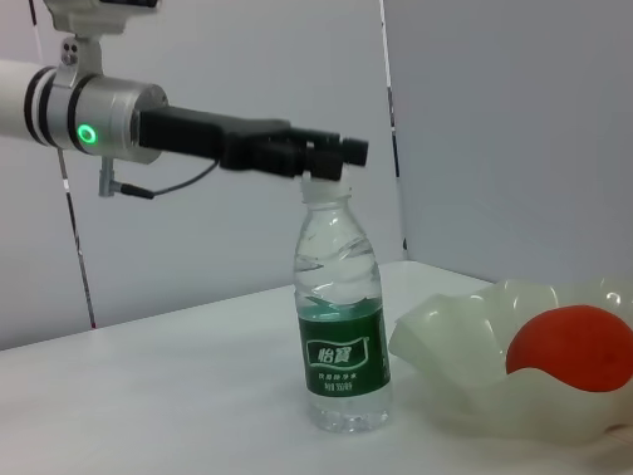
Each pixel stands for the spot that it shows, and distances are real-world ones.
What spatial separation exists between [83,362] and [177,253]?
206 millimetres

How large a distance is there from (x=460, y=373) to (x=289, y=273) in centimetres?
42.2

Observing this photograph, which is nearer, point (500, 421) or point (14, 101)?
point (500, 421)

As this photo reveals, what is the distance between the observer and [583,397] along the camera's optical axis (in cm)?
41.9

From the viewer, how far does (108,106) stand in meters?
0.510

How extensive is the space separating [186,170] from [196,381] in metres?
0.321

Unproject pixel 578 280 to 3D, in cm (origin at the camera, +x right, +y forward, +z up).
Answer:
(24.8, 72.4, -4.1)

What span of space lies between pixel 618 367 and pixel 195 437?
291 mm

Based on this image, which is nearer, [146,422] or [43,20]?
[146,422]

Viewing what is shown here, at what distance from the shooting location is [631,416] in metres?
0.442

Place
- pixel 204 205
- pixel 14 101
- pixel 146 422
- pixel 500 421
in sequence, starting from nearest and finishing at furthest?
pixel 500 421 < pixel 14 101 < pixel 146 422 < pixel 204 205

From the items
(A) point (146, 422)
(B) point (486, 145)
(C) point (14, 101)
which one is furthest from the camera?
(B) point (486, 145)

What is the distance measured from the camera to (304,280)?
50.4 centimetres

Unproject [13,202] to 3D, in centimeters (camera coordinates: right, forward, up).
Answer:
(-33.4, 84.6, 3.8)

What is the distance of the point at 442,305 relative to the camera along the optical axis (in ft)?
1.982

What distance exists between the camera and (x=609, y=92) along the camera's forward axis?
2.126 feet

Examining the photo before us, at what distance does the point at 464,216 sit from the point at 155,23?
41.2 cm

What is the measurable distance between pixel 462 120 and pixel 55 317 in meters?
0.513

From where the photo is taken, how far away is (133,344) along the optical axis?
786 millimetres

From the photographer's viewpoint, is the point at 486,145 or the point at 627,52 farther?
the point at 486,145

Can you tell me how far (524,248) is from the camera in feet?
2.582

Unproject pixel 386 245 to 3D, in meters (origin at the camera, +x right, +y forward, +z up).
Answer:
(0.092, 0.998, -0.011)

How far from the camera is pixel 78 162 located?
2.830 feet
